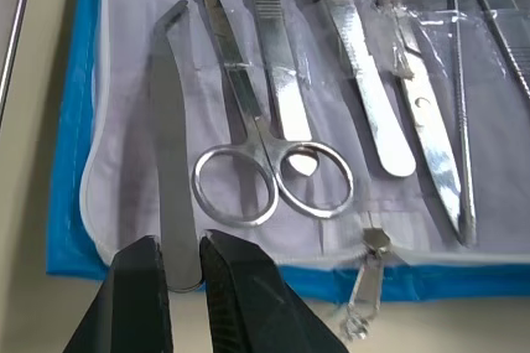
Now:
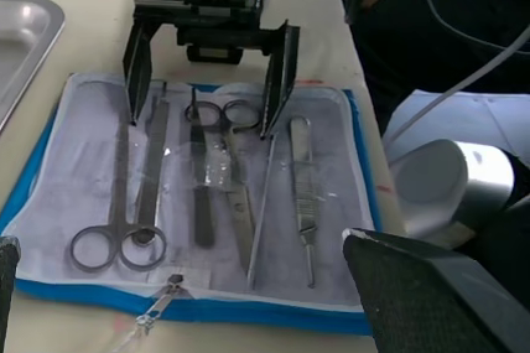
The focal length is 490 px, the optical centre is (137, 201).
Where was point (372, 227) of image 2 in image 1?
out of view
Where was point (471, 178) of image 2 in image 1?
out of view
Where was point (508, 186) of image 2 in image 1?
out of view
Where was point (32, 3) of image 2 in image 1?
out of view
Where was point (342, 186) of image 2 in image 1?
out of view
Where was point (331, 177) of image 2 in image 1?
out of view
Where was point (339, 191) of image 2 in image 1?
out of view
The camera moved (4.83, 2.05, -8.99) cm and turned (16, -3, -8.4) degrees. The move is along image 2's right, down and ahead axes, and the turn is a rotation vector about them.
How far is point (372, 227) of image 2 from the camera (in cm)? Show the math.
In image 1: out of view, so can't triangulate
Depth ≈ 22.5 cm
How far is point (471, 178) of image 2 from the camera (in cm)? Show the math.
In image 1: out of view, so can't triangulate
Depth ≈ 39.2 cm
